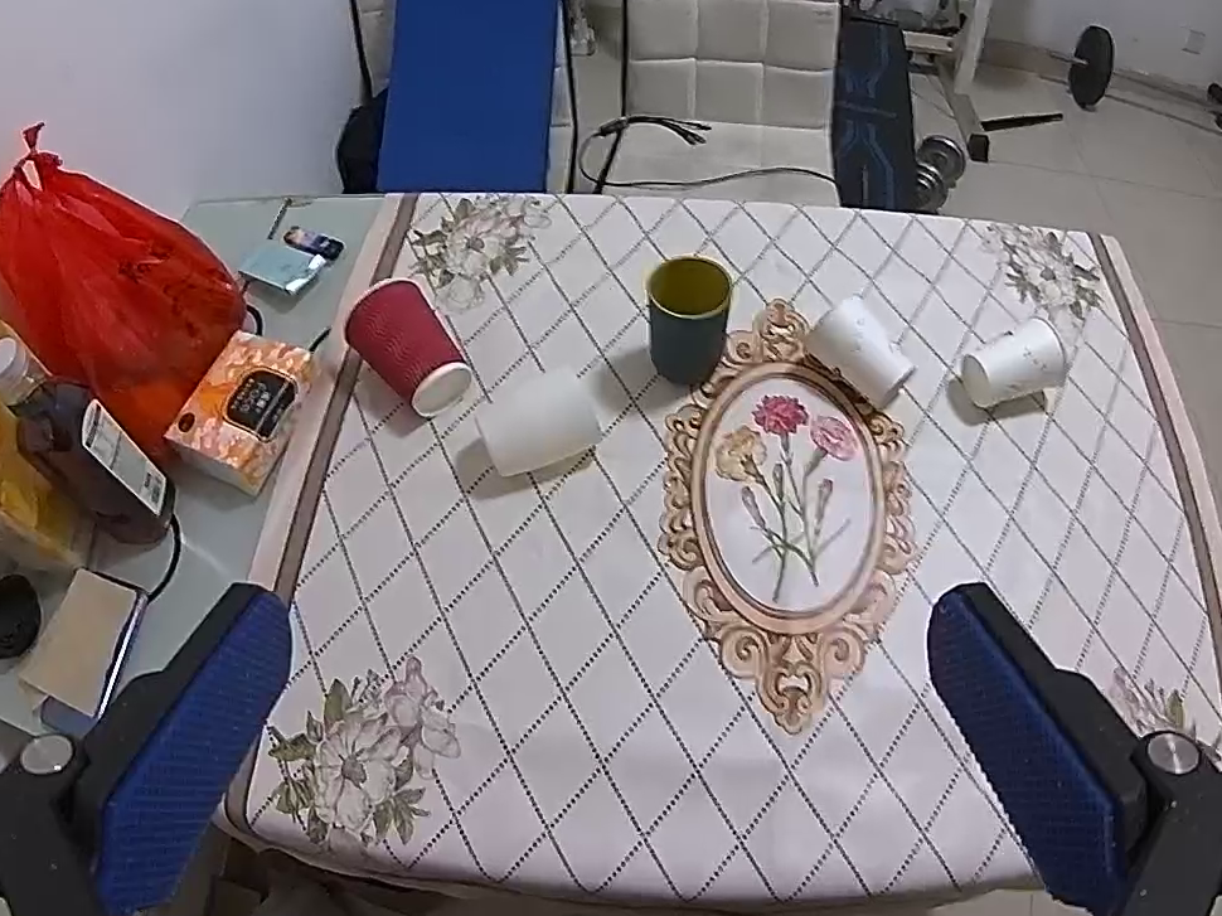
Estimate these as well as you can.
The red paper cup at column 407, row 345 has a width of 77 mm.
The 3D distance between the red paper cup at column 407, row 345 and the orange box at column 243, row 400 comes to 162 mm.
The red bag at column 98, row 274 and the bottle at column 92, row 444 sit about 168 mm from each other.
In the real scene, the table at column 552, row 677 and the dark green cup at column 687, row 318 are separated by 298 mm, point to point.
